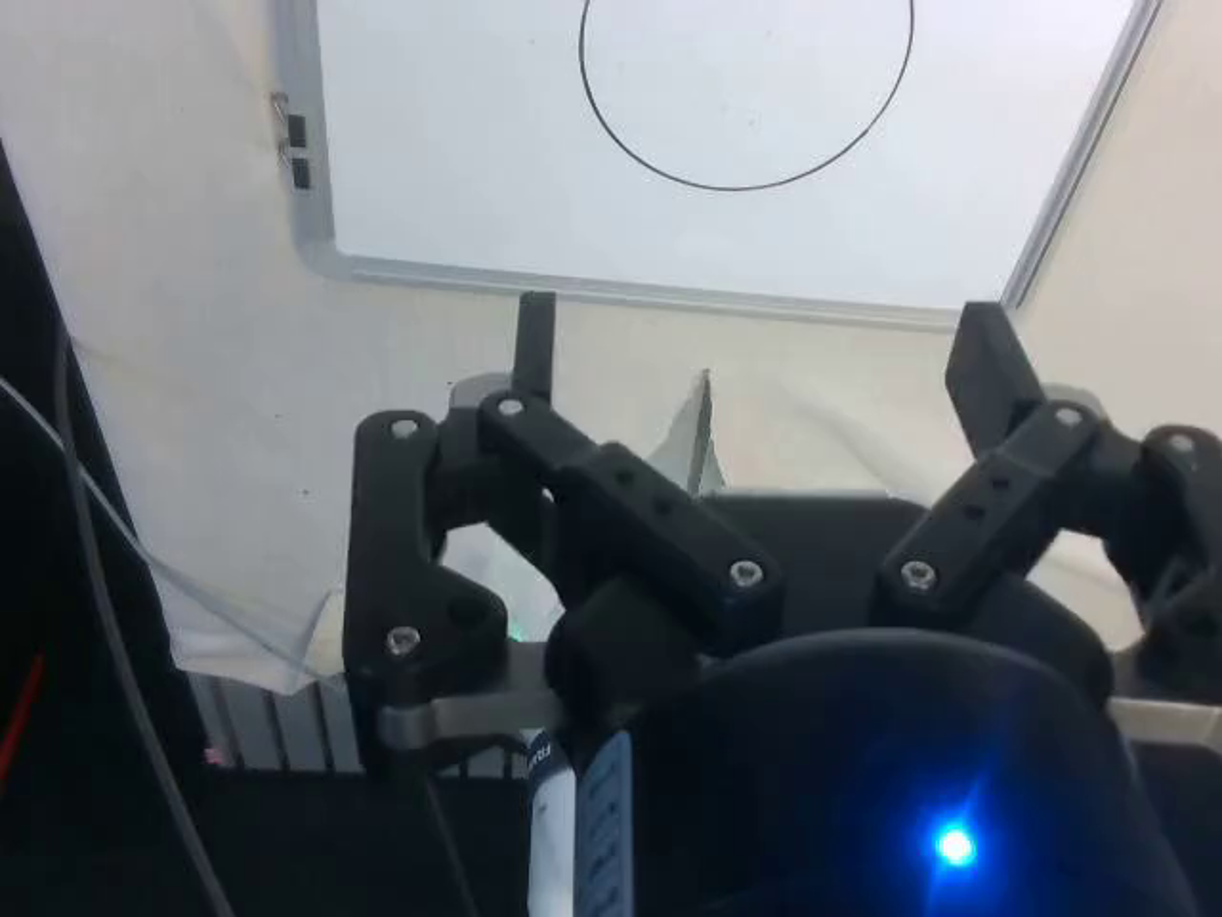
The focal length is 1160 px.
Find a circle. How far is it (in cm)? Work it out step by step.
Pixel: (745, 86)
Opposite edges: (590, 93), (888, 93)
Span in pixels = 888 − 590 = 298 px
Actual span ≈ 14.0 cm
Distance = focal length × actual span ÷ span in pixels = 1160 × 14.0 ÷ 298 = 54.5 cm
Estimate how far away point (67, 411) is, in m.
0.728
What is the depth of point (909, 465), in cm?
74.6
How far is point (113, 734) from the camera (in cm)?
107.0
